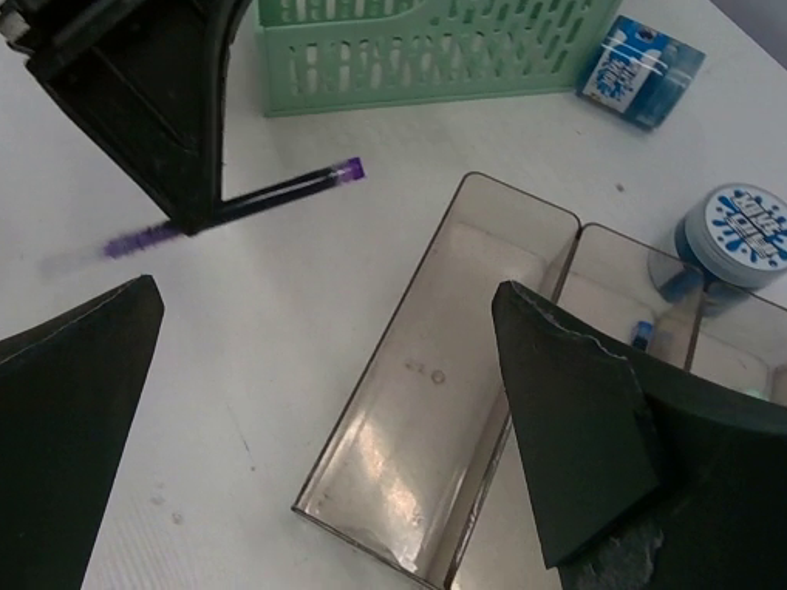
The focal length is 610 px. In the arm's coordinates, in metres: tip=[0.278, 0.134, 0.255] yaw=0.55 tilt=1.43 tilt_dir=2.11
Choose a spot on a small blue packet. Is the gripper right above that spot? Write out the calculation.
Small blue packet: at (640, 71)
Spot straight below the gripper: (311, 466)
Gap right in the picture ≈ 0.230 m
Gap up in the picture ≈ 0.266 m
Picture right, in the arm's axes = (cos(yaw), sin(yaw)) = (cos(0.55), sin(0.55)) = (0.853, 0.523)
Picture up, in the arm's axes = (-sin(yaw), cos(yaw)) = (-0.523, 0.853)
Move = gap right × picture right + gap up × picture up = 0.230 × (0.853, 0.523) + 0.266 × (-0.523, 0.853) = (0.057, 0.347) m
Target = tip + move = (0.278, 0.134) + (0.057, 0.347) = (0.335, 0.481) m
Length of the move = √(0.057² + 0.347²) = 0.352 m
Lined up (within 0.02 m)? 0.352 ≥ 0.02, so no
